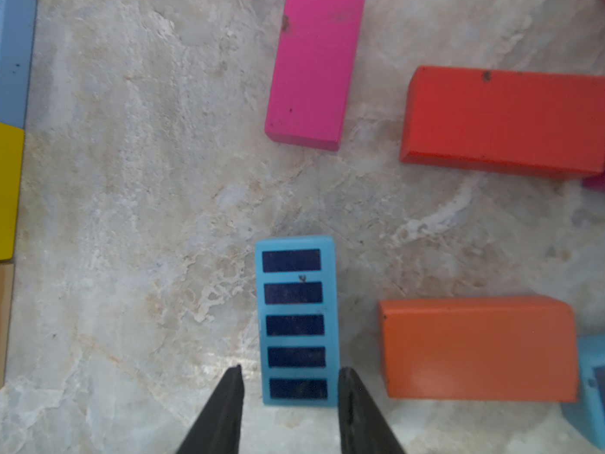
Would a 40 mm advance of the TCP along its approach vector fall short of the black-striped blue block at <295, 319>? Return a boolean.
False
